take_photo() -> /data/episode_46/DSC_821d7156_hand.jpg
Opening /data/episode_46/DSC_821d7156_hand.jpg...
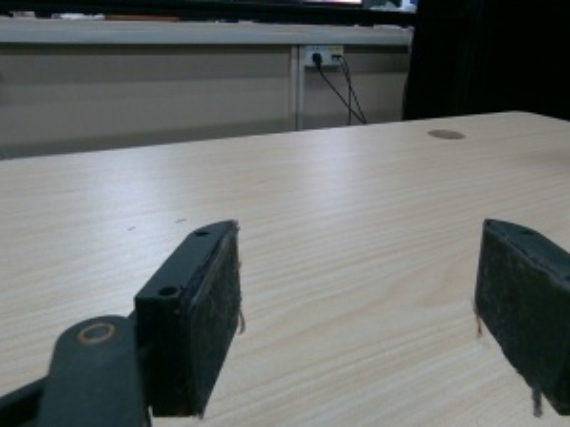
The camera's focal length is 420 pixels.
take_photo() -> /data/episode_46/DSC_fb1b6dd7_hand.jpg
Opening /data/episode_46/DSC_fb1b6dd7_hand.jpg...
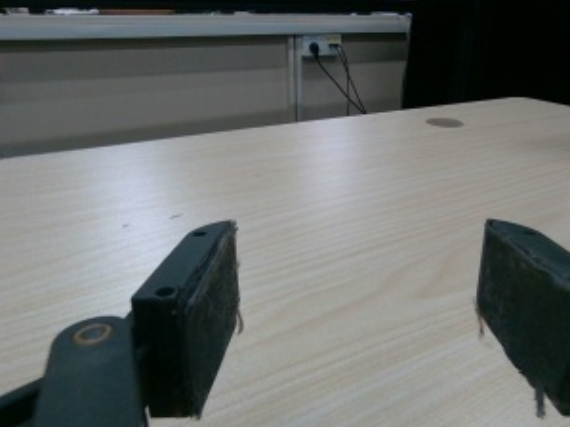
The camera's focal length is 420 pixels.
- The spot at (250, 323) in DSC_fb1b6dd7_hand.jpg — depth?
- about 19.5 cm
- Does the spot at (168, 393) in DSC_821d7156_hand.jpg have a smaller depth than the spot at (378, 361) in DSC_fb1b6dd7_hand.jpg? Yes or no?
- yes
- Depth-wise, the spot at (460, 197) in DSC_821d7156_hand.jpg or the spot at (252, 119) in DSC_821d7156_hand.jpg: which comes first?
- the spot at (460, 197) in DSC_821d7156_hand.jpg
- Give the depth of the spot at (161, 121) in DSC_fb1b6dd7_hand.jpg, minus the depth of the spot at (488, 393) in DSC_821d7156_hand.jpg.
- 138.9 cm
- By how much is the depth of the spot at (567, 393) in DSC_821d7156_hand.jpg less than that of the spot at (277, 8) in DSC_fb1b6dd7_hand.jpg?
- 104.5 cm
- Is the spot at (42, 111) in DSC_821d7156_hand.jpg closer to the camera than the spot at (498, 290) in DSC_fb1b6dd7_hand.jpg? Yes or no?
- no
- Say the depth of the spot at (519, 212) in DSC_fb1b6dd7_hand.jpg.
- about 28.6 cm
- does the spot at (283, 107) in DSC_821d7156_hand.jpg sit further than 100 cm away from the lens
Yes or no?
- yes
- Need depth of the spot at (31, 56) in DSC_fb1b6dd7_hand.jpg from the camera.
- about 132.9 cm
